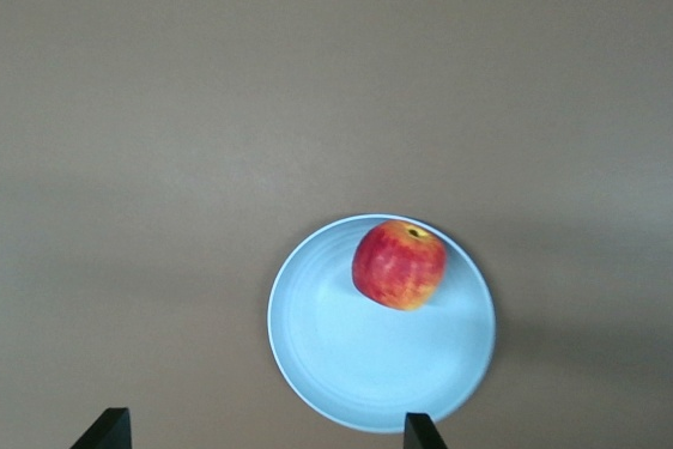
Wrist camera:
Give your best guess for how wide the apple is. about 6.9 centimeters
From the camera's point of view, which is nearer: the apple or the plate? the apple
